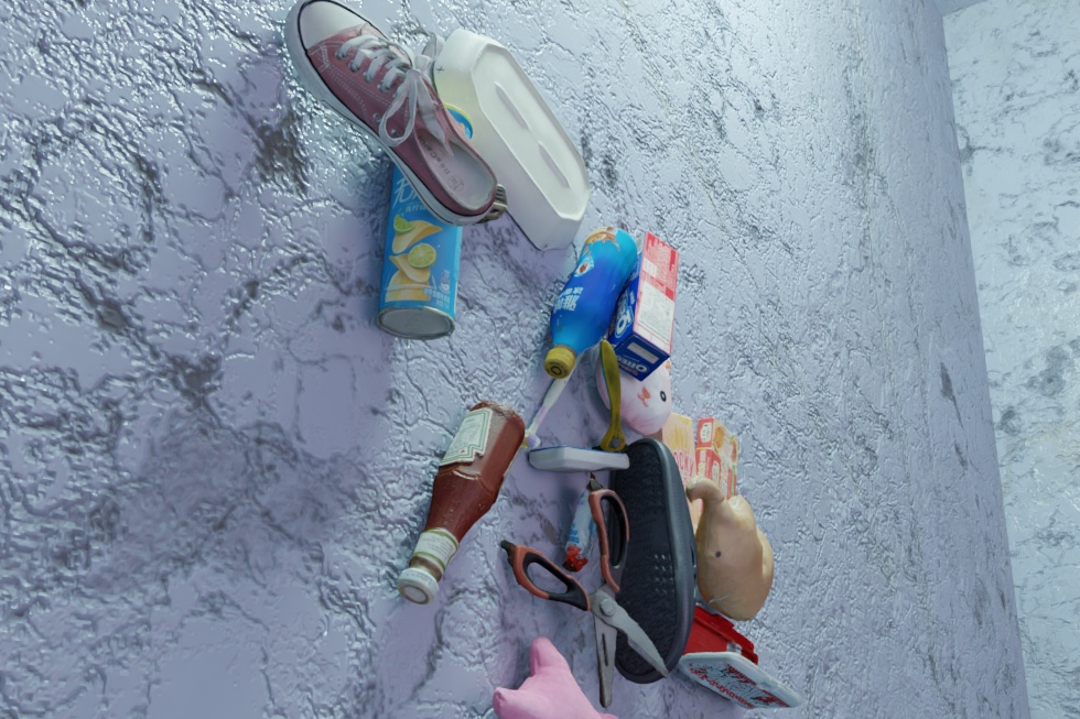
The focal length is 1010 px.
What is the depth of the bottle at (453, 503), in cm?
89.7
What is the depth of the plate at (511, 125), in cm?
110.5
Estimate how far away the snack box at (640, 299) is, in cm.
118.5
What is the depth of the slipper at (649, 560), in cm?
110.4
